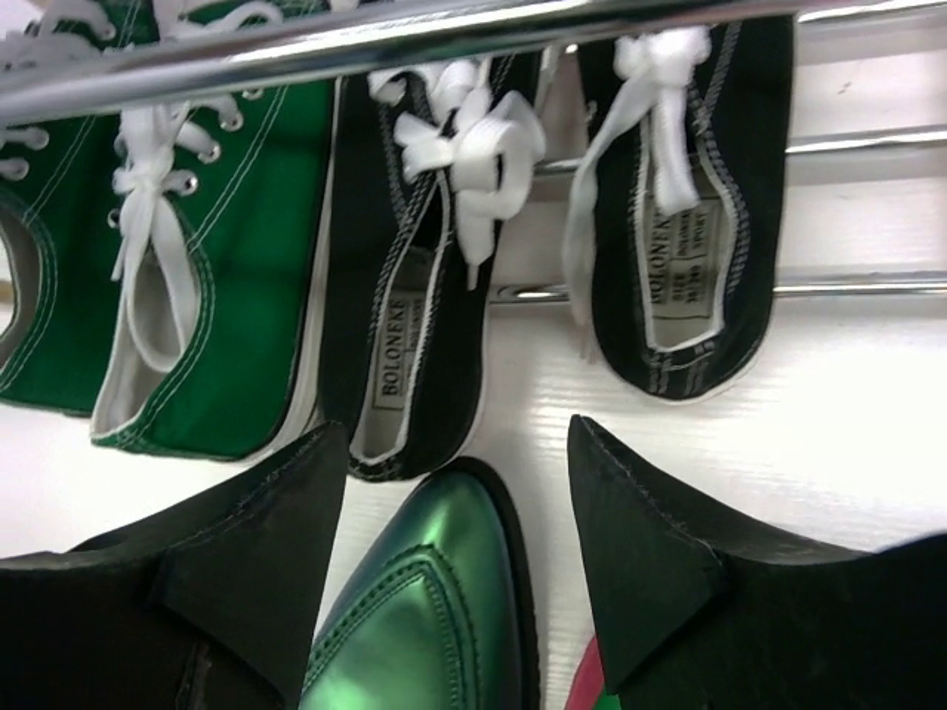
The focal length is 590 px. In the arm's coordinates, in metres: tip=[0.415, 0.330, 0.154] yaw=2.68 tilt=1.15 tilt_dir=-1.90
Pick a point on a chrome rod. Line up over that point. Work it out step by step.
Chrome rod: pixel (915, 281)
Going straight down, the gripper lands at: (543, 467)
Gap right in the image ≈ 0.158 m
Gap up in the image ≈ 0.069 m
Image right, in the arm's axes = (cos(yaw), sin(yaw)) = (cos(2.68), sin(2.68)) = (-0.895, 0.445)
Image up, in the arm's axes = (-sin(yaw), cos(yaw)) = (-0.445, -0.895)
Move = gap right * image right + gap up * image up = 0.158 * (-0.895, 0.445) + 0.069 * (-0.445, -0.895) = (-0.172, 0.009) m
New position = tip + move = (0.415, 0.330) + (-0.172, 0.009) = (0.243, 0.339) m
Length of the move = sqrt((-0.172)^2 + 0.009^2) = 0.172 m
Lined up to begin with (within 0.02 m)? 0.172 >= 0.02, so no
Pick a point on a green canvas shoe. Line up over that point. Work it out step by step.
Green canvas shoe: pixel (222, 181)
Going straight down, the gripper lands at: (543, 467)
Gap right in the image ≈ -0.107 m
Gap up in the image ≈ 0.109 m
Image right, in the arm's axes = (cos(yaw), sin(yaw)) = (cos(2.68), sin(2.68)) = (-0.895, 0.445)
Image up, in the arm's axes = (-sin(yaw), cos(yaw)) = (-0.445, -0.895)
Move = gap right * image right + gap up * image up = -0.107 * (-0.895, 0.445) + 0.109 * (-0.445, -0.895) = (0.047, -0.145) m
New position = tip + move = (0.415, 0.330) + (0.047, -0.145) = (0.462, 0.185) m
Length of the move = sqrt(0.047^2 + (-0.145)^2) = 0.152 m
Lined up to begin with (within 0.02 m)? 0.152 >= 0.02, so no
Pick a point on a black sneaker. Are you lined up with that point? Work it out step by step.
Black sneaker: pixel (675, 203)
Going straight down, the gripper lands at: (543, 467)
Gap right in the image ≈ 0.060 m
Gap up in the image ≈ 0.068 m
Image right, in the arm's axes = (cos(yaw), sin(yaw)) = (cos(2.68), sin(2.68)) = (-0.895, 0.445)
Image up, in the arm's axes = (-sin(yaw), cos(yaw)) = (-0.445, -0.895)
Move = gap right * image right + gap up * image up = 0.060 * (-0.895, 0.445) + 0.068 * (-0.445, -0.895) = (-0.084, -0.034) m
New position = tip + move = (0.415, 0.330) + (-0.084, -0.034) = (0.331, 0.296) m
Length of the move = sqrt((-0.084)^2 + (-0.034)^2) = 0.091 m
Lined up (within 0.02 m)? 0.091 >= 0.02, so no
